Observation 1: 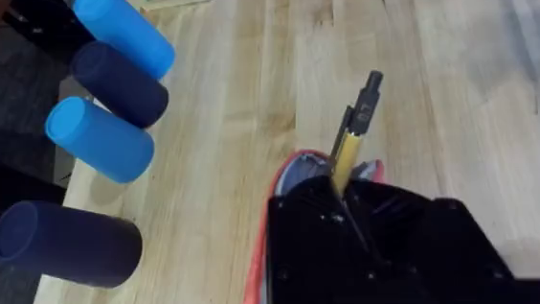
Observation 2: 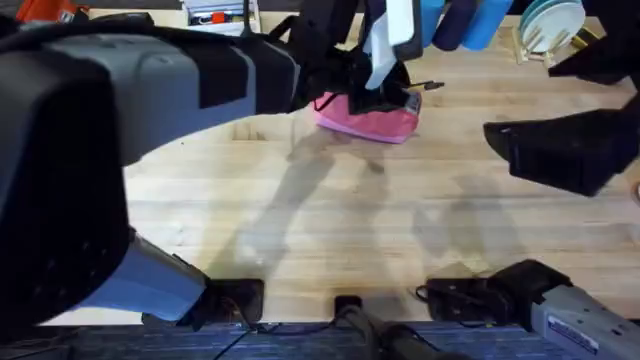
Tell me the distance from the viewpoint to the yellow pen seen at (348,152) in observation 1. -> 18.4 cm
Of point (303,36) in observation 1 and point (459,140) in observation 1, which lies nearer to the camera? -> Point (459,140) in observation 1
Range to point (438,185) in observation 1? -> 31.1 cm
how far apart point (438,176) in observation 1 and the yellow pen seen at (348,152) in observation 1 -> 17.1 cm
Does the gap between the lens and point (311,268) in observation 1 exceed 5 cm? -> Yes
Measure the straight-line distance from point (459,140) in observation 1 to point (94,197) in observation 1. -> 41.8 cm
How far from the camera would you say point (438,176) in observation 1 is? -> 31.5 cm
